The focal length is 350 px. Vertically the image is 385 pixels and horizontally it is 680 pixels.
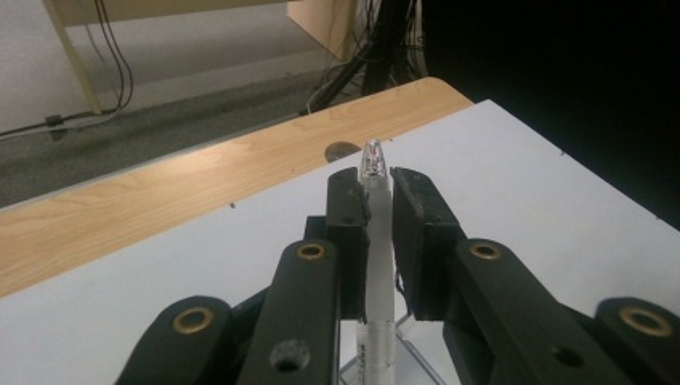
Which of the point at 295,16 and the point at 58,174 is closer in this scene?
the point at 58,174

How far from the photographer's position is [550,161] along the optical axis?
43.7cm

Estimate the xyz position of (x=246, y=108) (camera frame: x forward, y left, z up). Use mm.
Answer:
(1510, 407, 366)

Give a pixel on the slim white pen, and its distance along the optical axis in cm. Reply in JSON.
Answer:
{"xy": [377, 241], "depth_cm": 10.1}

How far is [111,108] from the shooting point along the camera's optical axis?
1386mm

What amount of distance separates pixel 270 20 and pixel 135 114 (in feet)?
3.601

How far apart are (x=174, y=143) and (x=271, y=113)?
1.376 ft

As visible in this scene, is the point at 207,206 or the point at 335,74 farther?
the point at 335,74

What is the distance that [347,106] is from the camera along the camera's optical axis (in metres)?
0.483

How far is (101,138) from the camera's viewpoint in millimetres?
1281

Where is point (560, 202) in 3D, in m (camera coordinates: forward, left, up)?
(0.391, -0.249, -0.012)

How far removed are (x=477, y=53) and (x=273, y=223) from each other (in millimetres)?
990

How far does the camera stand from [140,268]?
0.271 metres

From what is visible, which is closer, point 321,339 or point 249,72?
point 321,339

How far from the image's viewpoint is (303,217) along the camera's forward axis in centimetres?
32.5

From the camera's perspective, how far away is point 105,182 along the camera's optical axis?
344 mm

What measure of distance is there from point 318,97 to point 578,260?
136.3 cm

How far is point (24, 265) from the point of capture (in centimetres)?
27.9
